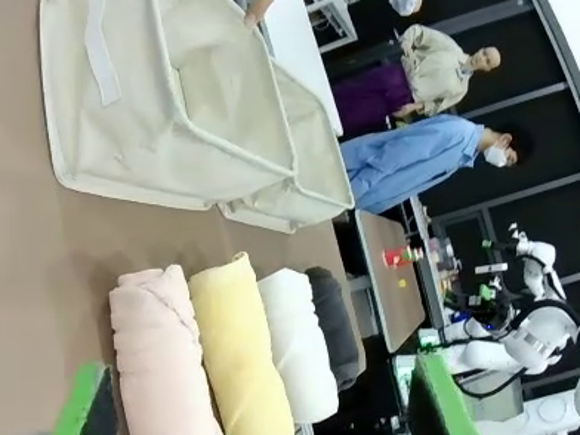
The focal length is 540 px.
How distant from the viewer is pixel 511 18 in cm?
456.8

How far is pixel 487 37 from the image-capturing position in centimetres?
467.0

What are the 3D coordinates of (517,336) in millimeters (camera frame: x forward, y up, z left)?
(1182, -280, -544)

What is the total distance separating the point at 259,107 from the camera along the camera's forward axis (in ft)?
2.24

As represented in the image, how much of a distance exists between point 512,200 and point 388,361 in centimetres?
298.1

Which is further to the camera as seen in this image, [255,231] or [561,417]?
[561,417]

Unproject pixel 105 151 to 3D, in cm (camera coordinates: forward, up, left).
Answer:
(43.6, 5.7, 15.6)

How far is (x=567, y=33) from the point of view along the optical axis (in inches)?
165.37

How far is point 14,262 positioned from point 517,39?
510.5 cm

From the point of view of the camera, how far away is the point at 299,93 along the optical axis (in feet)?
3.00

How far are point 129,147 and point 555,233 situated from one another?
459.6 centimetres

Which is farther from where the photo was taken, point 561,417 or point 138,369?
point 561,417

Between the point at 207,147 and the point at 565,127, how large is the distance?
4726mm

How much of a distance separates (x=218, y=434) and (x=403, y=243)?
8.554 feet

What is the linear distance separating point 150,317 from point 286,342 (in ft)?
1.03

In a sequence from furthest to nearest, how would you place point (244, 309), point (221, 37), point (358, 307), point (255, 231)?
point (358, 307) → point (255, 231) → point (221, 37) → point (244, 309)

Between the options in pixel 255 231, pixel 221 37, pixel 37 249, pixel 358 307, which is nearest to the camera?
pixel 37 249

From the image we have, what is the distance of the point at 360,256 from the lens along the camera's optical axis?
2.15 metres

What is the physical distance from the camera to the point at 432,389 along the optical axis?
0.414 ft

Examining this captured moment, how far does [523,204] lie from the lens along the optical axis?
4.45 meters

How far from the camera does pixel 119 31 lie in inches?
16.90

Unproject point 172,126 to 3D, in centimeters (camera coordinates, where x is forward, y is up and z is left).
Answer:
(41.3, 7.2, 9.2)

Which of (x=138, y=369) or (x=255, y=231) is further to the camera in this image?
(x=255, y=231)
